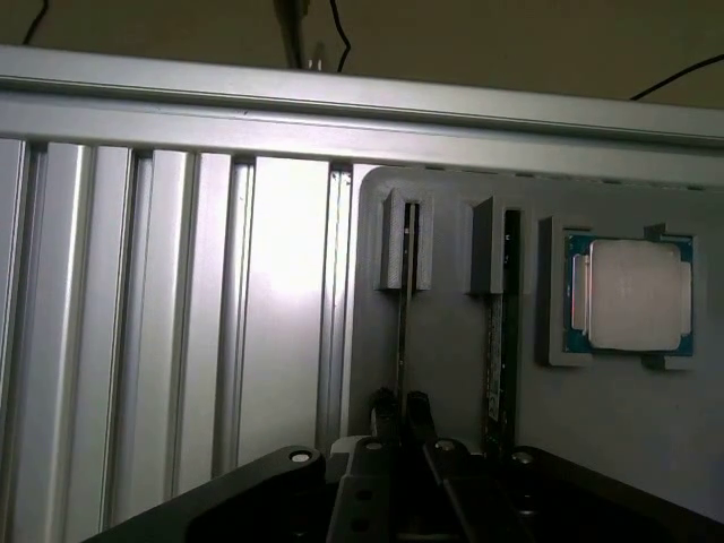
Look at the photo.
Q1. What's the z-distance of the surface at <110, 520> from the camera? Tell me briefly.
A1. The distance from the camera to the surface at <110, 520> is 16.8 cm.

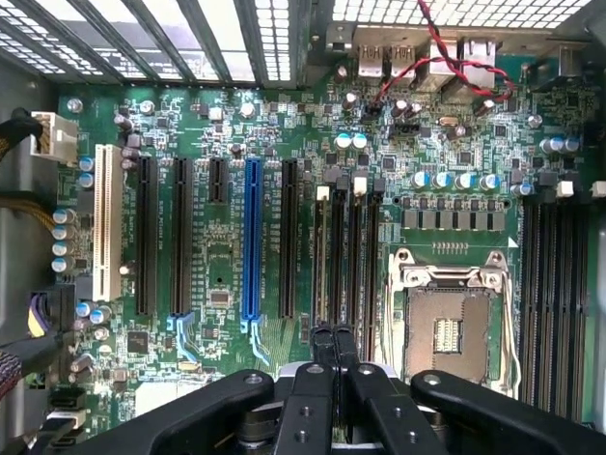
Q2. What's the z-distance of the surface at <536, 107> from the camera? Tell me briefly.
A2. The distance from the camera to the surface at <536, 107> is 22.6 cm.

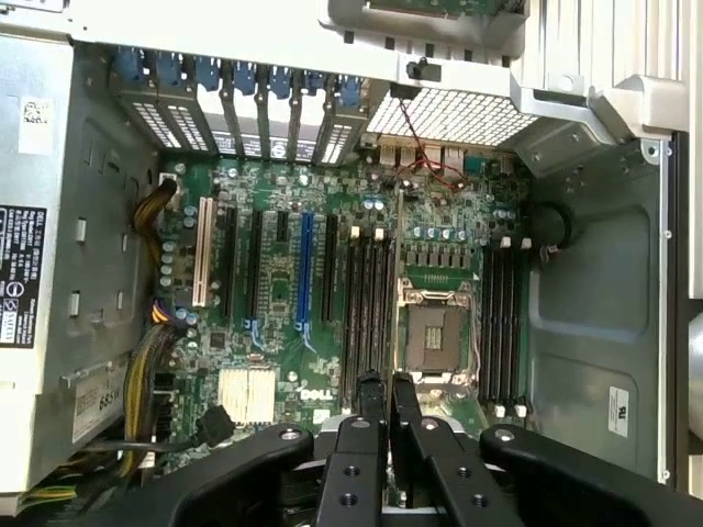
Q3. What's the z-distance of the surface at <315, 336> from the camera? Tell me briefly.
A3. The distance from the camera to the surface at <315, 336> is 36.2 cm.

